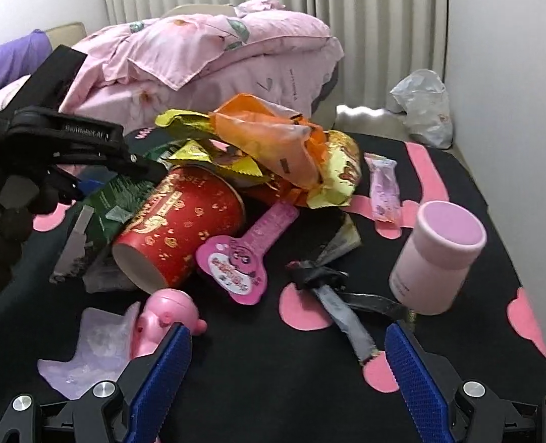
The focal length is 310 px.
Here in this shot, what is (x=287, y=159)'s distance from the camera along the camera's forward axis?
0.23m

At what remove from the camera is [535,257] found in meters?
0.64

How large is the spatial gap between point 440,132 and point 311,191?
1.58 meters

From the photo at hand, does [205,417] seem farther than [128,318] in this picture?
No

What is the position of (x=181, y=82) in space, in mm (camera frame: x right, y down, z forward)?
(-138, -211, 425)

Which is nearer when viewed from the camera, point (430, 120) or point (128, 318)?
point (128, 318)

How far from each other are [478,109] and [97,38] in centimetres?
150.1

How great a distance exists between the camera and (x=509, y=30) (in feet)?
2.35

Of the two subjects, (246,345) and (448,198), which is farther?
(448,198)

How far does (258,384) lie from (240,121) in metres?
0.18

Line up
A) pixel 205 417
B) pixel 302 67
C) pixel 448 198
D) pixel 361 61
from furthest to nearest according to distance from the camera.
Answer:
pixel 361 61, pixel 302 67, pixel 448 198, pixel 205 417

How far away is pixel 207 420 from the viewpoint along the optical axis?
14.4 cm

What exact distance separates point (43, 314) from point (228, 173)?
192mm

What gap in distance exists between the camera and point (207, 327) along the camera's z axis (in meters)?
0.20

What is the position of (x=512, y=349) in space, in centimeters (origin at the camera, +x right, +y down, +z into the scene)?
(17.4, 8.9, 16.3)

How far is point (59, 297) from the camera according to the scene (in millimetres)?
210

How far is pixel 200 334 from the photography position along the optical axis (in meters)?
0.18

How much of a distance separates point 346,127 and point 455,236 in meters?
1.81

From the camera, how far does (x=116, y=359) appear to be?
6.24 inches

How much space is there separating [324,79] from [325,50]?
12.0 centimetres

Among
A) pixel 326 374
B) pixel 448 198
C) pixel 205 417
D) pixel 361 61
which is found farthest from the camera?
pixel 361 61

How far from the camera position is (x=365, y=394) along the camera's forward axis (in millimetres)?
154

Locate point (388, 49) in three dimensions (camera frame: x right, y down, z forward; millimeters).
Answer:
(765, -1191, 1792)
